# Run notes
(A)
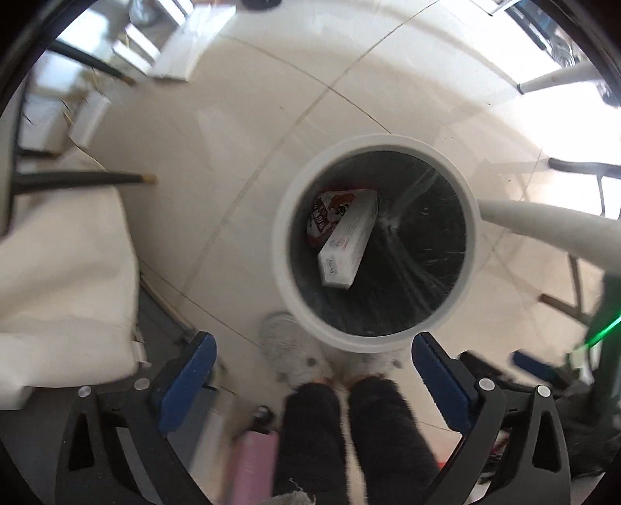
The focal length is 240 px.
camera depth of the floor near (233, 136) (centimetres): 45.7
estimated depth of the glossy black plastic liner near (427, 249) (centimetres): 33.6
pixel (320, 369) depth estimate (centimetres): 51.9
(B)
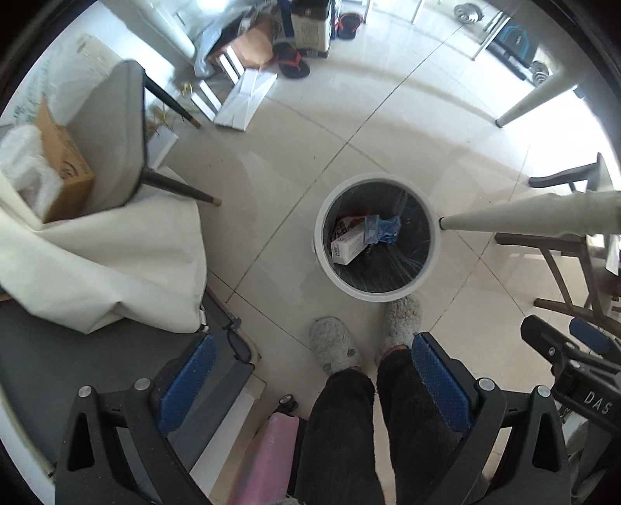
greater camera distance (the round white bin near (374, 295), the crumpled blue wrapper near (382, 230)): crumpled blue wrapper
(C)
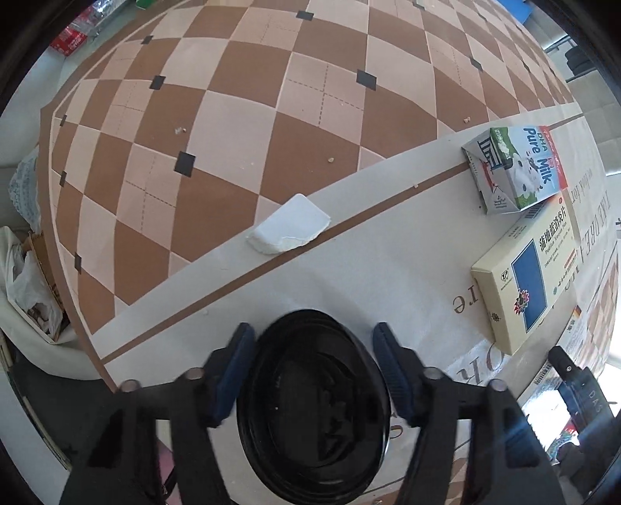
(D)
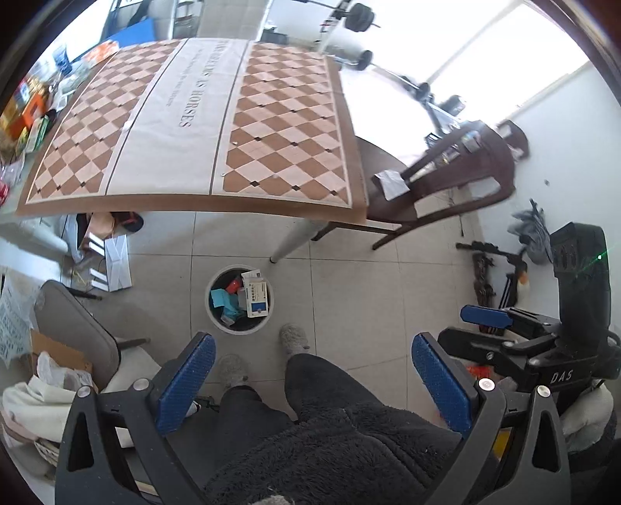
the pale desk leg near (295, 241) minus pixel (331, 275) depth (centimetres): -39.6
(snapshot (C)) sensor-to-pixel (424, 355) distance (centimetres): 15.8
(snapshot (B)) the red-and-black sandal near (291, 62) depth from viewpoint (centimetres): 63.3
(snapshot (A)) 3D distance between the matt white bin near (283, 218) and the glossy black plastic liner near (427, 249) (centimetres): 22.6
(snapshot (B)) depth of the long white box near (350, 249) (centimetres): 49.6
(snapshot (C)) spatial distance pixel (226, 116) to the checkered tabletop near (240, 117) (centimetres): 1.1
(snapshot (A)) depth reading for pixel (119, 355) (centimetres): 27.9
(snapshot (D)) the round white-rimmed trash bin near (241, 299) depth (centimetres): 81.3
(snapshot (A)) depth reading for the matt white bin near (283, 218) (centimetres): 25.2
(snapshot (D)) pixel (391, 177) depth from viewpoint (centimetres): 103.6
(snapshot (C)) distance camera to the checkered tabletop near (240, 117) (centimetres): 13.4
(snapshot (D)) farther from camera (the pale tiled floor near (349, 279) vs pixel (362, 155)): pale tiled floor near (349, 279)
